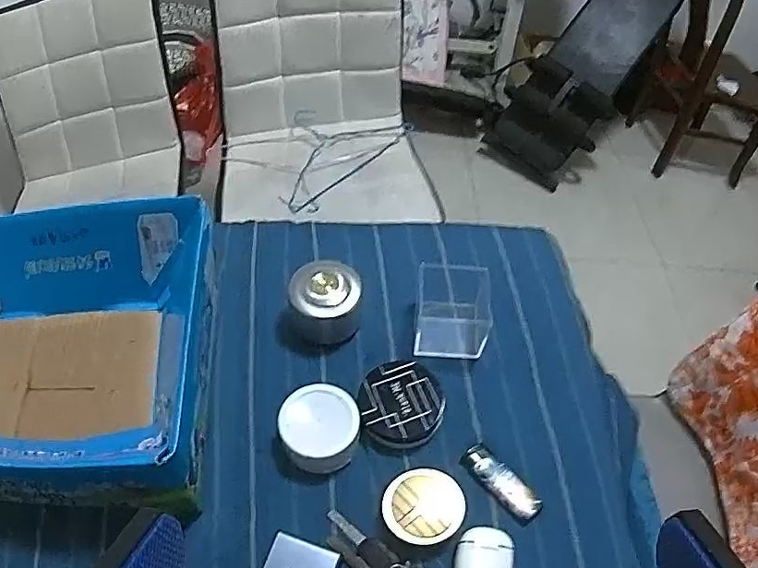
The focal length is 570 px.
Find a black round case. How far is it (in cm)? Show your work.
Position in the image: (403, 408)
Edge pixels: (387, 363), (414, 446)
Apparent size = sqrt((414 - 387)^2 + (446 - 363)^2) = 87 px
Actual size: about 7.8 cm
Distance from the camera = focal length * actual size / apparent size = 570 * 7.8 / 87 = 51.1 cm
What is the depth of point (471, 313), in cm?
57.1
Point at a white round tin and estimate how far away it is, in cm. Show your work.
Position in the image: (318, 428)
Edge pixels: (318, 383), (318, 475)
Apparent size = 475 - 383 = 92 px
Actual size: about 7.7 cm
Distance from the camera = focal length * actual size / apparent size = 570 * 7.7 / 92 = 47.7 cm
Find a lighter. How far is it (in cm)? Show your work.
Position in the image: (500, 481)
Edge pixels: (469, 451), (535, 515)
Apparent size = sqrt((535 - 469)^2 + (515 - 451)^2) = 92 px
Actual size: about 8.0 cm
Distance from the camera = focal length * actual size / apparent size = 570 * 8.0 / 92 = 49.6 cm
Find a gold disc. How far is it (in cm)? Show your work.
Position in the image: (425, 506)
Edge pixels: (381, 508), (465, 508)
Apparent size = 465 - 381 = 84 px
Actual size: about 6.7 cm
Distance from the camera = focal length * actual size / apparent size = 570 * 6.7 / 84 = 45.5 cm
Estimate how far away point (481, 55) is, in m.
2.09
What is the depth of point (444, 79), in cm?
208.5
